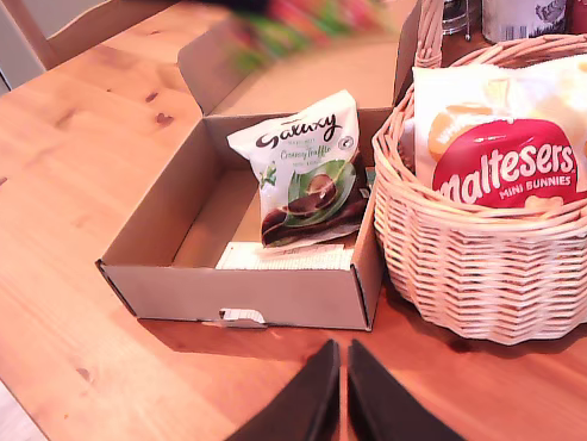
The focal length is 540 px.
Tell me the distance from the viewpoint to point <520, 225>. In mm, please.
269mm.
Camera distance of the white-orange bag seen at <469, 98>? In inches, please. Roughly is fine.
13in.
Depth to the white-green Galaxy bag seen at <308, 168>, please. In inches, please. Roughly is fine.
17in.
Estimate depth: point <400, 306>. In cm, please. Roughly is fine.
39cm.
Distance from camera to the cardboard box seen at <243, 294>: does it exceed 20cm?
Yep.
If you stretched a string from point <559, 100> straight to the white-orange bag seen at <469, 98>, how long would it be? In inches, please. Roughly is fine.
2in.
